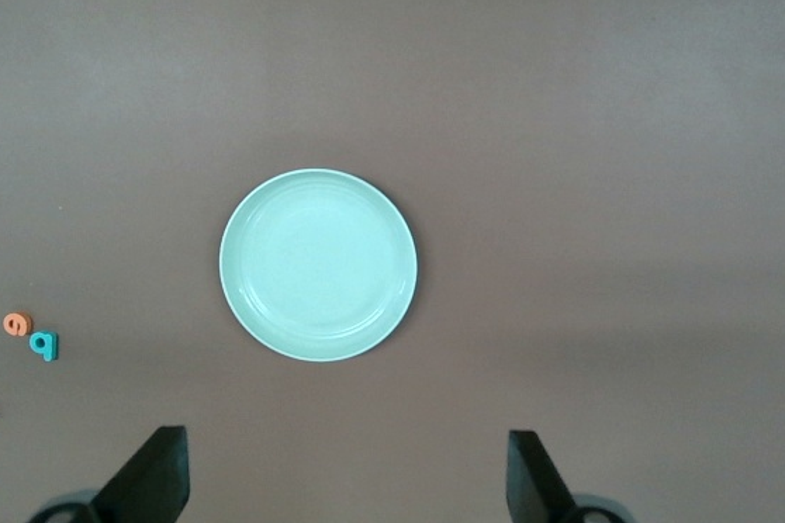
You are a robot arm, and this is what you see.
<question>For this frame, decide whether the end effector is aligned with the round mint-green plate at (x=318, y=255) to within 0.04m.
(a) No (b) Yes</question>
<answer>a</answer>
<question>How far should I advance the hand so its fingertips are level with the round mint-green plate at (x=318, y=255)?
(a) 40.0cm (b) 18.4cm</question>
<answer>a</answer>
